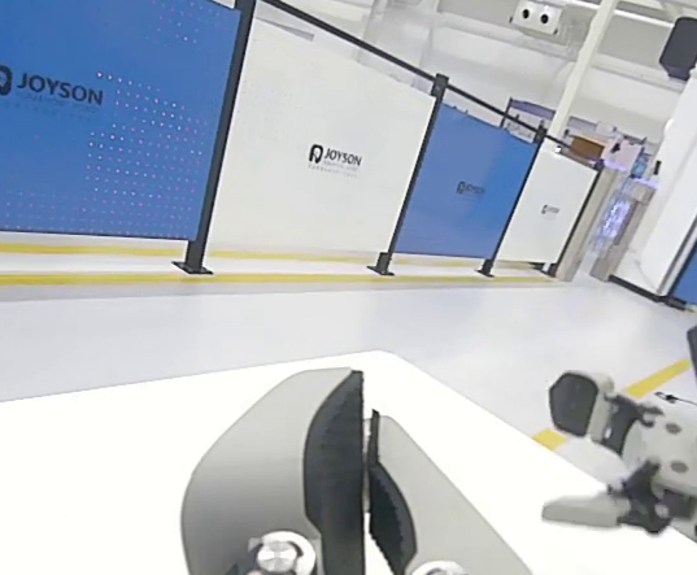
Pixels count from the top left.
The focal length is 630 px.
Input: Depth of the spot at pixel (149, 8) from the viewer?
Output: about 235 centimetres
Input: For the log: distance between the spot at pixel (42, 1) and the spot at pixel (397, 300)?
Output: about 196 centimetres
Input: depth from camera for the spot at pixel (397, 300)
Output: about 336 centimetres
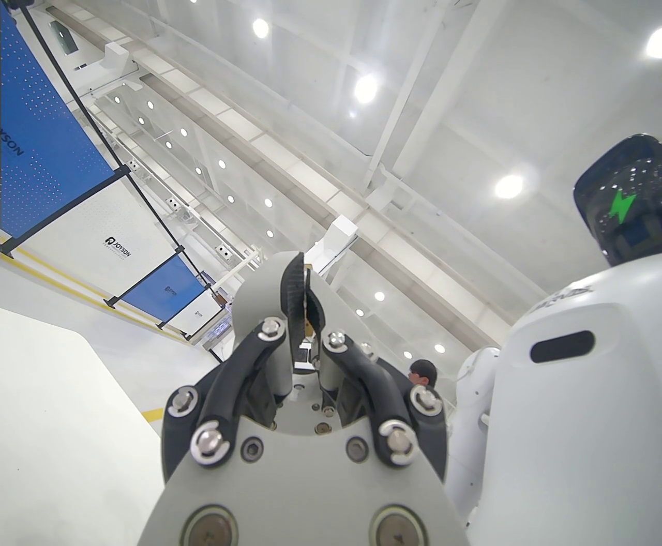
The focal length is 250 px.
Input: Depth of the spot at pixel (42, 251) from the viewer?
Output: about 197 centimetres
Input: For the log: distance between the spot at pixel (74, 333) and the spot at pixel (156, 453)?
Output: about 35 centimetres
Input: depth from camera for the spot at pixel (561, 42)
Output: about 217 centimetres
